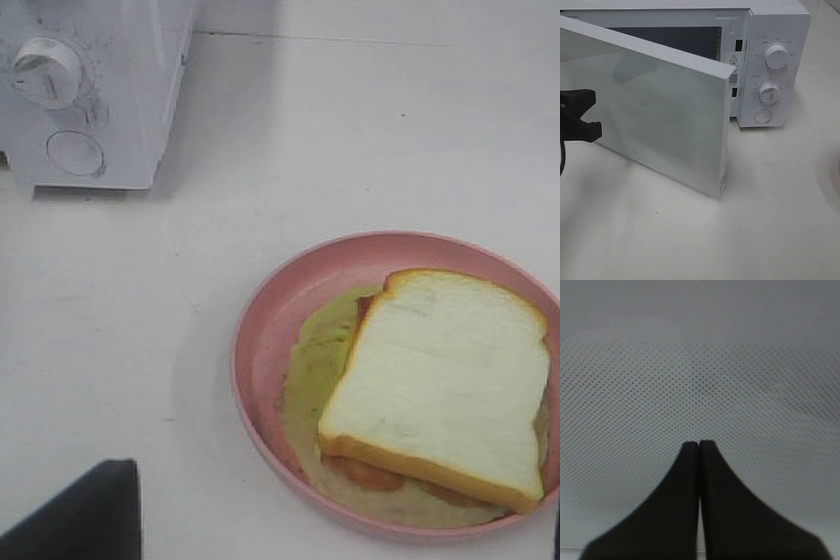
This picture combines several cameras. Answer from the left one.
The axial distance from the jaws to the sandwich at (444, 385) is 236 millimetres.
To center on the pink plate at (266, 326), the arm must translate left.
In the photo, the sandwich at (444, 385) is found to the right of the gripper.
